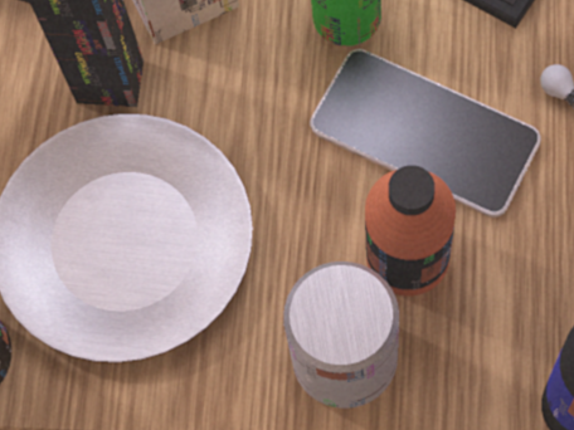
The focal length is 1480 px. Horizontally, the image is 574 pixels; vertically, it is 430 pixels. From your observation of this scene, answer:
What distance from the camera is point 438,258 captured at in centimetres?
100.3

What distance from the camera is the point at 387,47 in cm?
113.2

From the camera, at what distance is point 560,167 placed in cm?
109.0

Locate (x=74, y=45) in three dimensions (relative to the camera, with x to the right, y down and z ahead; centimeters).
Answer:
(-14.7, -11.8, 103.5)

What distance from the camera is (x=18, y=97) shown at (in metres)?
1.135

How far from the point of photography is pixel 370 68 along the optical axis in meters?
1.117

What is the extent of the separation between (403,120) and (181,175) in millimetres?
169

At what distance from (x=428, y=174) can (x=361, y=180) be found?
0.508 ft

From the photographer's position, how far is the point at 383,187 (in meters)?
0.972

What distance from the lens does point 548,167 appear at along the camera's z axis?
1.090m

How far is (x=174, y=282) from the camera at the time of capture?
1073mm

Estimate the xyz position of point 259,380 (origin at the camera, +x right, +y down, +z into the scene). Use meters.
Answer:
(-0.019, 0.116, 1.048)

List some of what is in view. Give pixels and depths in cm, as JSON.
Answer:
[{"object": "phone", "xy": [426, 131], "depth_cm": 109.7}, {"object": "can", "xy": [343, 333], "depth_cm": 94.2}]
